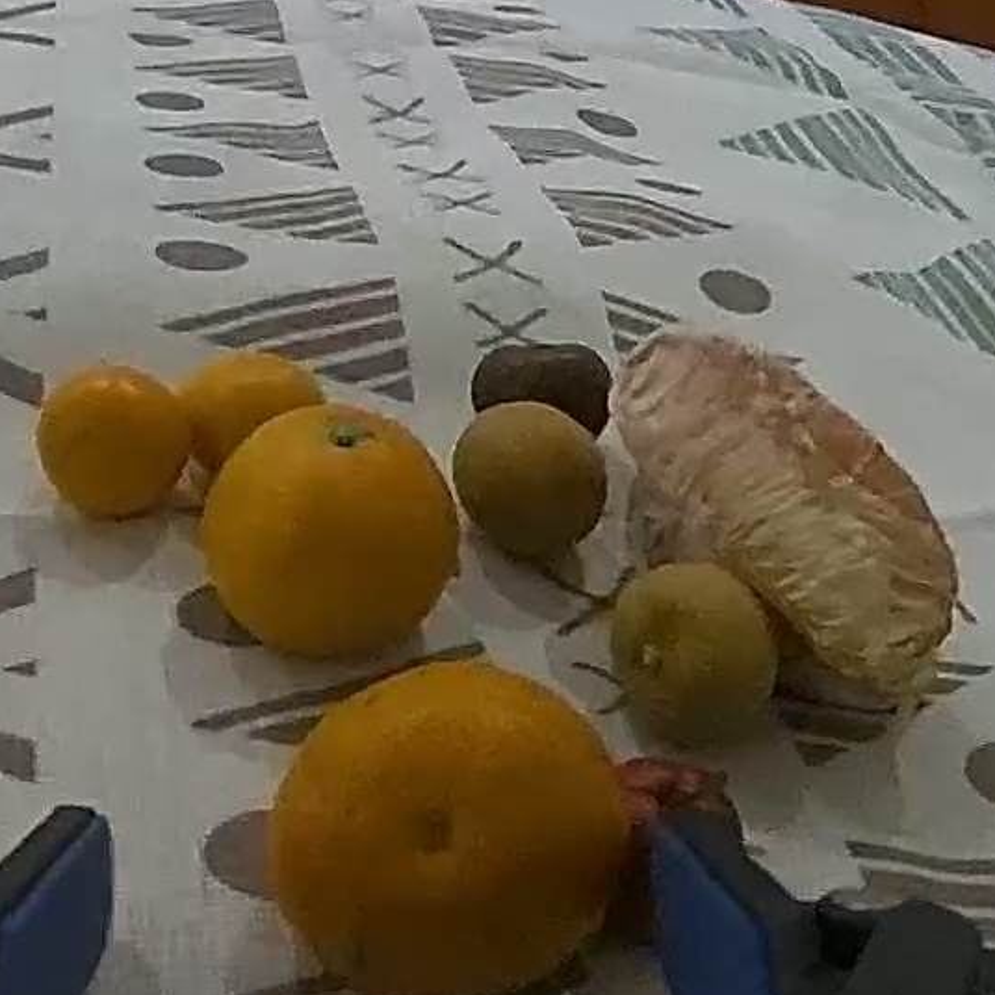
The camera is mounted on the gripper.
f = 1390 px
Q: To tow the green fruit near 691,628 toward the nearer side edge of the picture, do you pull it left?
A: no
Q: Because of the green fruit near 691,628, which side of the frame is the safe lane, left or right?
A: left
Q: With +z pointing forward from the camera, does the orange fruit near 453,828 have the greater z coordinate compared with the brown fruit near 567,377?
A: no
